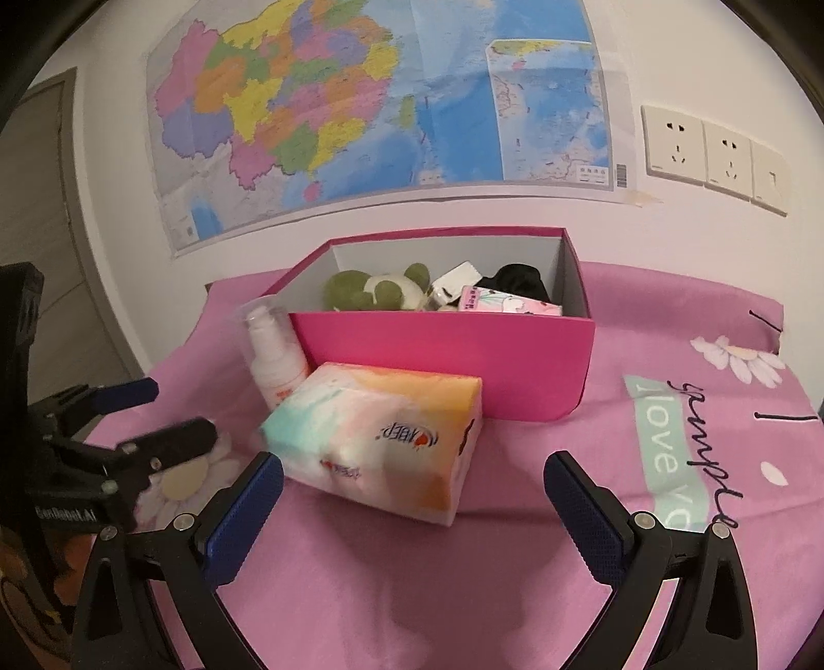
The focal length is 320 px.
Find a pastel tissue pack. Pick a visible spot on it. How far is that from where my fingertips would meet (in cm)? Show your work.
Where the fingertips would meet: pixel (416, 450), depth ≈ 12.9 cm
Pastel tissue pack: pixel (381, 438), depth ≈ 16.4 cm
Forward = object depth - fingertip depth = 16.4 - 12.9 = 3.5 cm
Right of the fingertips ≈ -1.8 cm
Down from the fingertips ≈ 0.4 cm
Straight-line distance = √(forward² + right² + down²) = √(3.5² + (-1.8)² + 0.4²) = 4.0 cm
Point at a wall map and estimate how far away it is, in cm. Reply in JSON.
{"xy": [371, 103], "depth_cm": 30.1}
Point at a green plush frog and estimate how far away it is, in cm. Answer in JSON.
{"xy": [371, 289], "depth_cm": 33.0}
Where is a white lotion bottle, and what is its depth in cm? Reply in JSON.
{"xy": [273, 356], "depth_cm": 21.1}
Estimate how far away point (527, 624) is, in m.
0.113
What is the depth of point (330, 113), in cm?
32.2
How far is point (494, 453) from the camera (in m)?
0.210
